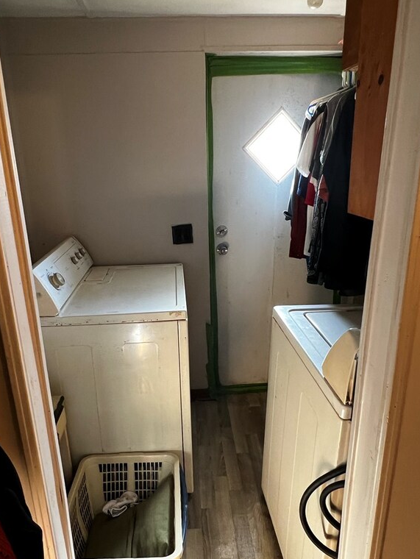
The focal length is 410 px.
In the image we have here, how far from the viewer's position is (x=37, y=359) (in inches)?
33.8

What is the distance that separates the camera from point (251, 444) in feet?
7.45

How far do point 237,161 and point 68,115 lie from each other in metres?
0.93

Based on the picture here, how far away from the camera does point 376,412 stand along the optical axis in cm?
82

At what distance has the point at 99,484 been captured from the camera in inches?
71.0

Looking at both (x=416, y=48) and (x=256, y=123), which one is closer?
(x=416, y=48)

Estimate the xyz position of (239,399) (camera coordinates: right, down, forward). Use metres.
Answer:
(0.19, 0.78, 2.70)

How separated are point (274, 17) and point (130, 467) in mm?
2267

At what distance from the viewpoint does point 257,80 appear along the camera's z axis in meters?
2.24

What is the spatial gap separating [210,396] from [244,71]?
194cm

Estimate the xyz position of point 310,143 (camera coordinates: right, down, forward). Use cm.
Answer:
(43, -59, 177)

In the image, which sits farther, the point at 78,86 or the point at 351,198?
the point at 78,86

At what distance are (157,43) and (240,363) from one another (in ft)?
6.26

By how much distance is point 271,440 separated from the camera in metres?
1.69

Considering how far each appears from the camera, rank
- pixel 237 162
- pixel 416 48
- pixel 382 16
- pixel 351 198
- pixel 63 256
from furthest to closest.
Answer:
pixel 237 162 → pixel 63 256 → pixel 351 198 → pixel 382 16 → pixel 416 48

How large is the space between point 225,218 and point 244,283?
0.42 metres

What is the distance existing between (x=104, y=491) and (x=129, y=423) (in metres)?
0.34

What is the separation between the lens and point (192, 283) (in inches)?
95.3

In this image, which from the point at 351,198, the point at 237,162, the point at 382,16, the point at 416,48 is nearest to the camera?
the point at 416,48

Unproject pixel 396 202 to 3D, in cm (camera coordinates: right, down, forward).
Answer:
(32, -13, 70)

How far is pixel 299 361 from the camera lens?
1323mm

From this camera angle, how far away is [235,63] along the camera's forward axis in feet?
7.18

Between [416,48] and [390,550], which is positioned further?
[390,550]
